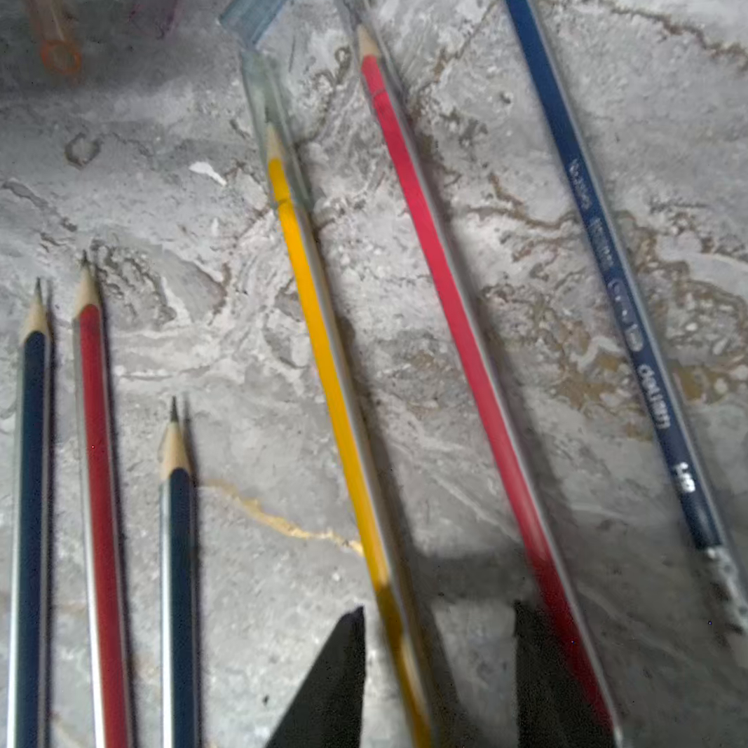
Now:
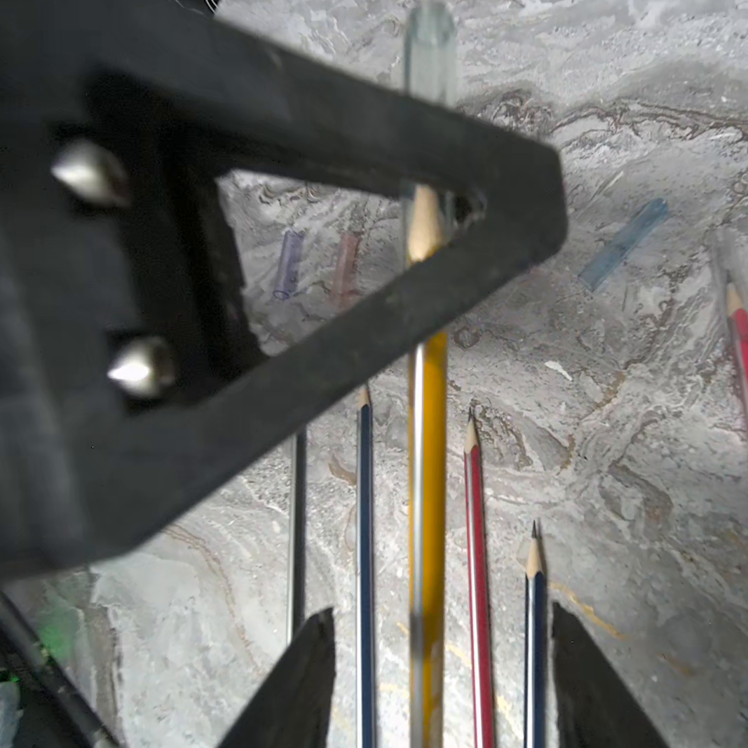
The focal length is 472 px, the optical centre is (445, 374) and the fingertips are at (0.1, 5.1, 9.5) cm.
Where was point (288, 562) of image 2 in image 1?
out of view
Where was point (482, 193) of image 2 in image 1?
out of view
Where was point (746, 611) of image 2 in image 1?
[444, 455]
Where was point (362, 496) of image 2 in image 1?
out of view
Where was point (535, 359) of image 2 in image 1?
[177, 163]
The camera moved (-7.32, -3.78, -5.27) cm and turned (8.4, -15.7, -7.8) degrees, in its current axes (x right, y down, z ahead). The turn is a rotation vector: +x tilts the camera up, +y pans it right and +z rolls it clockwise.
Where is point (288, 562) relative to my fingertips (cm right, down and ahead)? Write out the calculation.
In image 1: out of view, so can't triangulate
Depth by eye ~ 23.5 cm
Right of the camera ~ -7.8 cm
Down from the camera ~ 8.7 cm
From the fingertips = (right, down, depth) - fingertips = (-7.8, 8.7, 23.5) - (0.1, 5.1, 9.5) = (-7.9, 3.6, 14.0) cm
If I closed now, would that point be between the fingertips? no
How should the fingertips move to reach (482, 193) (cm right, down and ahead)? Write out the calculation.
In image 1: out of view, so can't triangulate
Depth by eye ~ 8.1 cm
Right of the camera ~ 0.6 cm
Down from the camera ~ -2.9 cm
From the fingertips = (right, down, depth) - fingertips = (0.6, -2.9, 8.1) - (0.1, 5.1, 9.5) = (0.5, -8.0, -1.4) cm
If I closed now, would that point be between the fingertips? no
